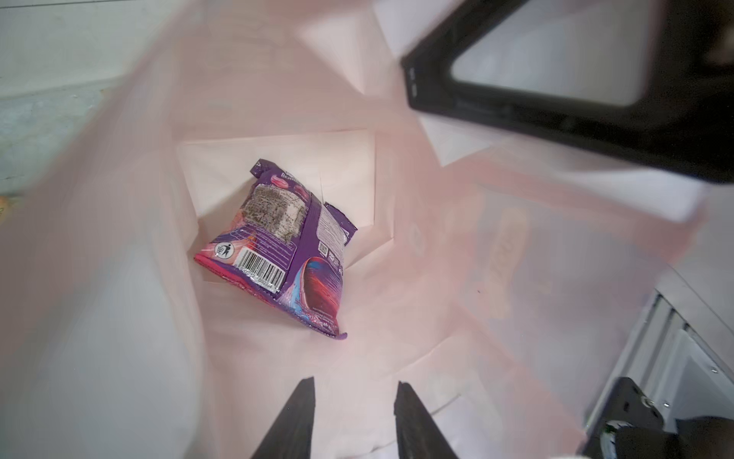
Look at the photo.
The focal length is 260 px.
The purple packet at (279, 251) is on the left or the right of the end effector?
left

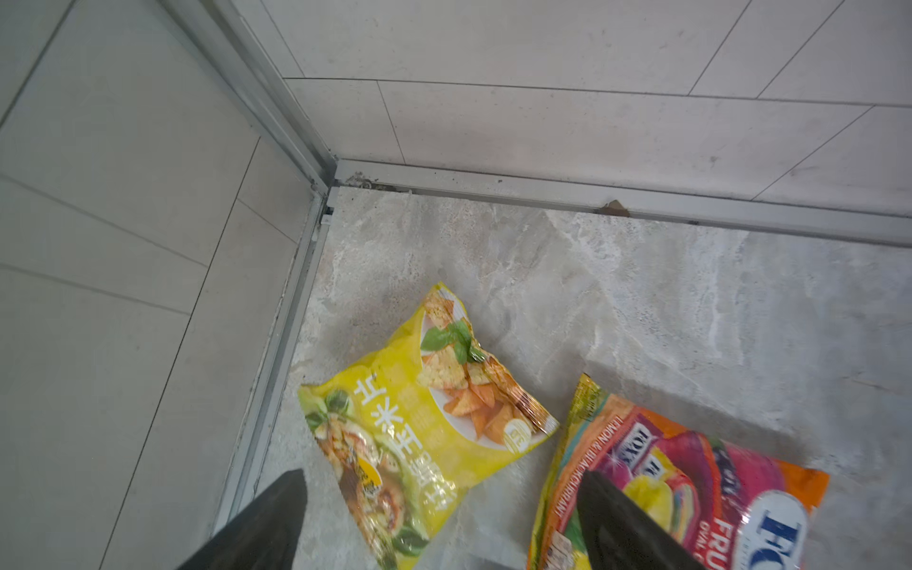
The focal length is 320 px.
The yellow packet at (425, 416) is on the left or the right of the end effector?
left

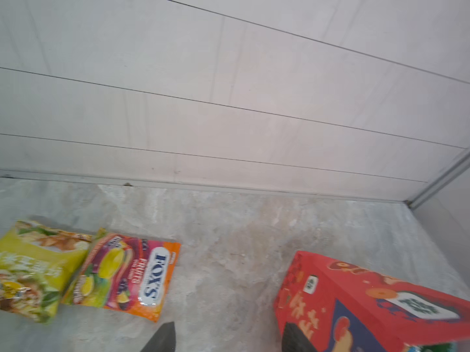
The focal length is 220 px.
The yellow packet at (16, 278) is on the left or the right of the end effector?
left

